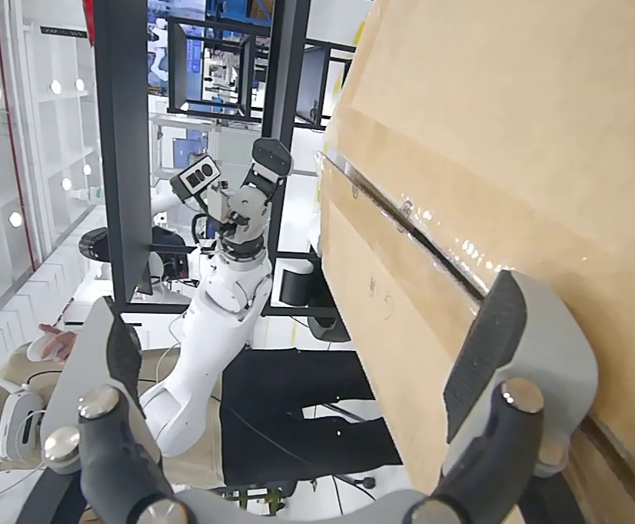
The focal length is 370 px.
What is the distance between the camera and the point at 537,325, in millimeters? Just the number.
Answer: 79
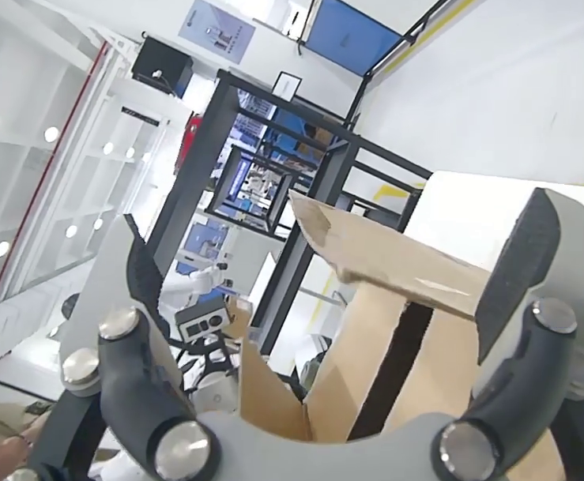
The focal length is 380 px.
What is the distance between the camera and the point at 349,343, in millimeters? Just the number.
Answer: 410
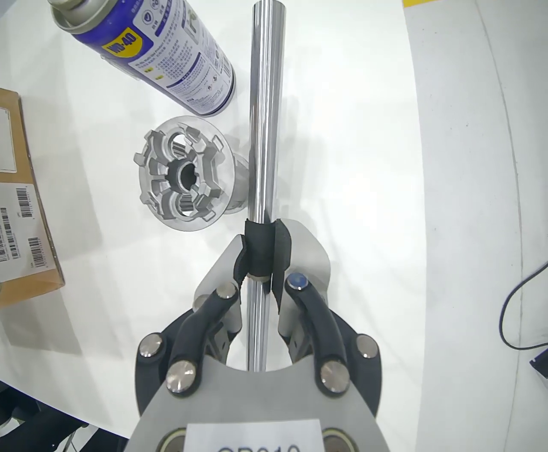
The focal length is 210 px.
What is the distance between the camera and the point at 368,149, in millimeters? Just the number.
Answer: 129
